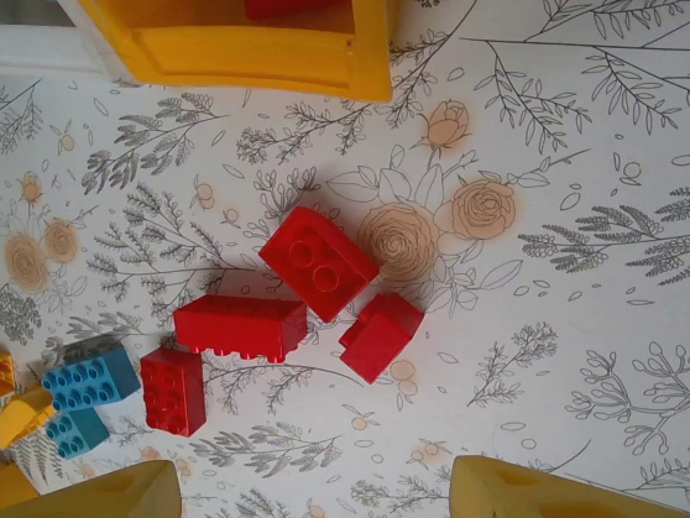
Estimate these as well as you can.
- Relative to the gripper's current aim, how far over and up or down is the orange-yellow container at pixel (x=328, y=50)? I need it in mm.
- right by 7 millimetres, up by 79 millimetres
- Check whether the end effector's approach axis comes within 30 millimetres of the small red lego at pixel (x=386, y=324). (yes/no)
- no
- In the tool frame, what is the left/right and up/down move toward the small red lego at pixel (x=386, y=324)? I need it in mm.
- right by 33 millimetres, down by 28 millimetres
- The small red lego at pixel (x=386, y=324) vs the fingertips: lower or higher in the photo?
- higher
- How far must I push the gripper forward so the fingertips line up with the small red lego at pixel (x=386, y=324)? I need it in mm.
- roughly 115 millimetres
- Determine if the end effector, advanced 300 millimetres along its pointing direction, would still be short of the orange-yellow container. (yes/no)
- no
